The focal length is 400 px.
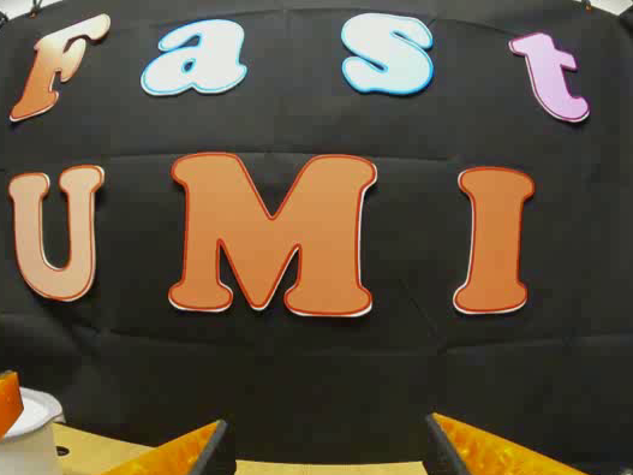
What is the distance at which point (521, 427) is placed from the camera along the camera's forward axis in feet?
1.741

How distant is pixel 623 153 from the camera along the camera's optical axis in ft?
1.796

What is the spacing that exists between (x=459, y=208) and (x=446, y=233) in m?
0.048

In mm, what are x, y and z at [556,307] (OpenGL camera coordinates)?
(396, -126, -534)

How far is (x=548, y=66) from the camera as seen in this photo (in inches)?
22.01

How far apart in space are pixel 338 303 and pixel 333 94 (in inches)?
14.14

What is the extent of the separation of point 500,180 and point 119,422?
0.820m

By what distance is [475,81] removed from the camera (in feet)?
1.827

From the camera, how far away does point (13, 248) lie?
0.569 m

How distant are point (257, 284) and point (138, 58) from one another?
0.505 meters

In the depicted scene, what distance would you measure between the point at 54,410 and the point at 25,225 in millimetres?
434

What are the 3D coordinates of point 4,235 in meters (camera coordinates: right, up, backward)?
(-0.610, 0.012, -0.569)

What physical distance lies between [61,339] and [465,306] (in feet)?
2.289

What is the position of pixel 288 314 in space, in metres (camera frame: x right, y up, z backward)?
(-0.040, -0.128, -0.551)

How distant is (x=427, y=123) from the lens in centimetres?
55.3

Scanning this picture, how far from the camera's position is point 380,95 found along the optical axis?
55.7 cm

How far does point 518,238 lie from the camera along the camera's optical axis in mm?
541

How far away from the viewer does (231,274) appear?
21.82 inches
